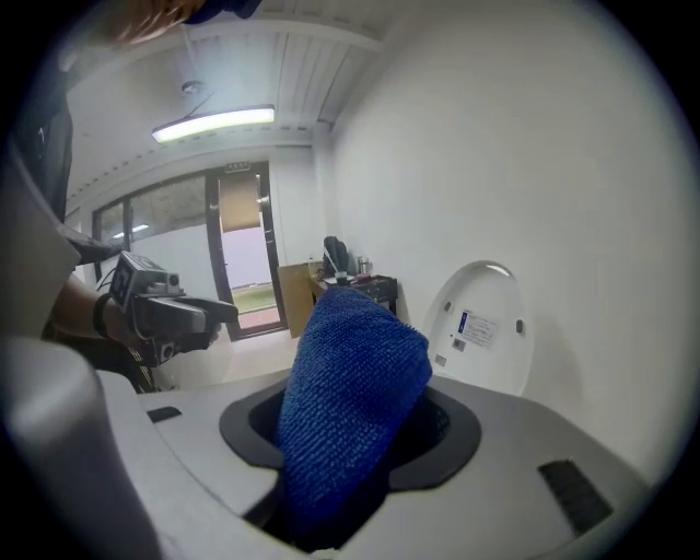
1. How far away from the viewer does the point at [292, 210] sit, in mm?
The estimated depth of the point at [292, 210] from the camera is 2178 millimeters.
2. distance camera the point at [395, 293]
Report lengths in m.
From the viewpoint of this photo, the point at [395, 293] is 1.175 meters away.
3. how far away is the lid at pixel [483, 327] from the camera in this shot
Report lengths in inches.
The camera is separated from the lid at pixel [483, 327] by 17.7 inches.
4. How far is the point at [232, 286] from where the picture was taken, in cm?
The point at [232, 286] has a depth from the camera of 224.2 centimeters.
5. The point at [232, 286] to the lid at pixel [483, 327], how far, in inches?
As the crow flies, the point at [232, 286] to the lid at pixel [483, 327] is 114.1 inches.
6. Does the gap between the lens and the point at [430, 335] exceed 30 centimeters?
Yes.
